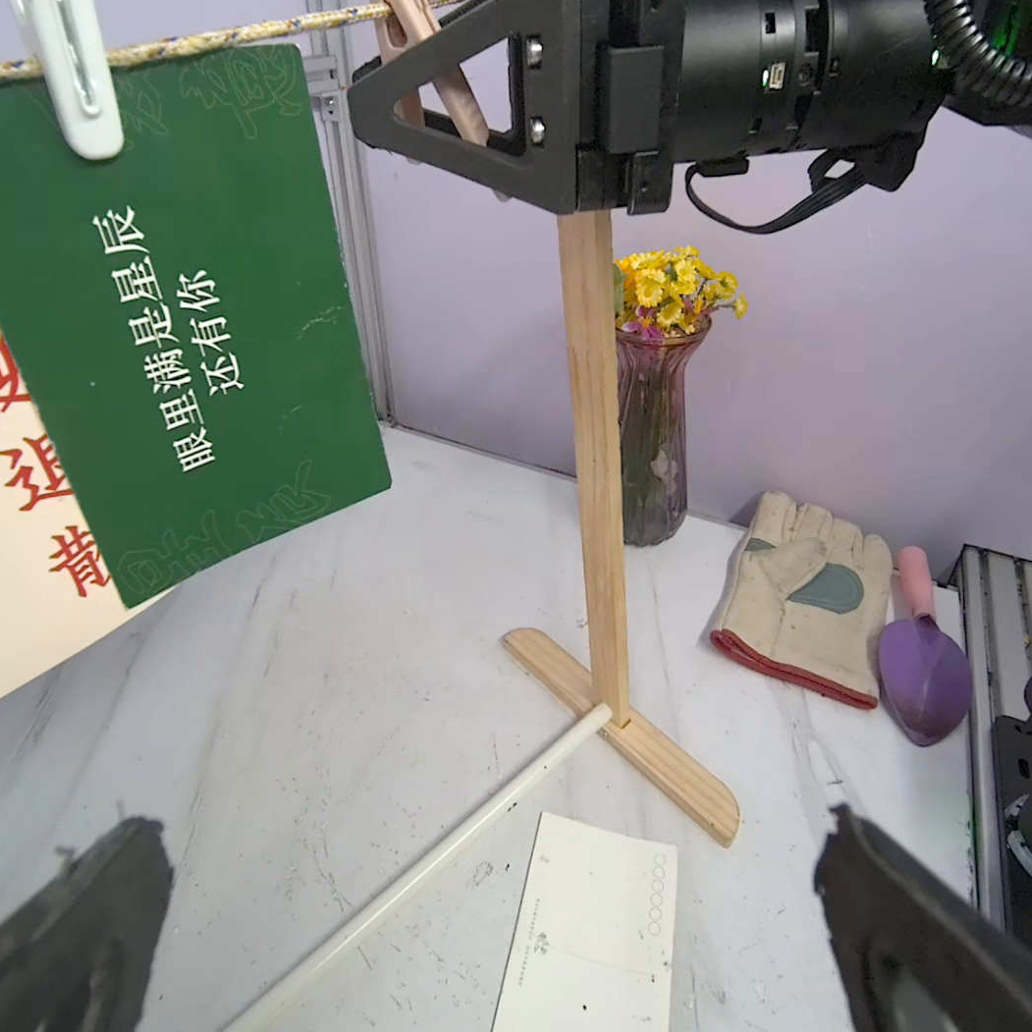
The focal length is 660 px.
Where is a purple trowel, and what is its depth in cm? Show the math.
Location: (922, 659)
Edges: (879, 652), (953, 640)
Apparent span = sqrt((953 - 879)^2 + (652 - 640)^2) = 75 px
Actual span: about 6.1 cm
Depth = focal length * actual span / apparent span = 660 * 6.1 / 75 = 53.7 cm
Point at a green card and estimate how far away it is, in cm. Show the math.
Location: (156, 262)
Edges: (14, 356), (333, 216)
Apparent span = sqrt((333 - 14)^2 + (356 - 216)^2) = 348 px
Actual span: about 10.6 cm
Depth = focal length * actual span / apparent span = 660 * 10.6 / 348 = 20.1 cm
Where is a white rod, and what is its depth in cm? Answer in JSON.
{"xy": [385, 904], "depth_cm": 41.1}
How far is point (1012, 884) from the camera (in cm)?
40.7
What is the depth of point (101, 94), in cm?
17.8
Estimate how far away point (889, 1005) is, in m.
0.08
